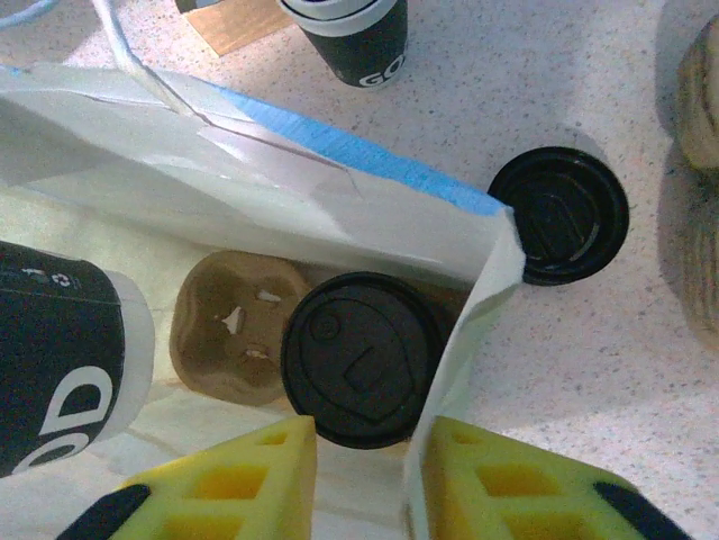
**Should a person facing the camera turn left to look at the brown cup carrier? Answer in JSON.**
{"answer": "no"}

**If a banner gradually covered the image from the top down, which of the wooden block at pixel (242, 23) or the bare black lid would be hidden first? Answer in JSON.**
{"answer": "the wooden block"}

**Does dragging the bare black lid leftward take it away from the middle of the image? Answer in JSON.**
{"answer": "no"}

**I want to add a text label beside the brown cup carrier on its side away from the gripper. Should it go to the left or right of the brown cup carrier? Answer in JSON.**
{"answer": "left"}

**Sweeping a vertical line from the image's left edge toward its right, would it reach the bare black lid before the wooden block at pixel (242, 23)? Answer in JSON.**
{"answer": "no"}

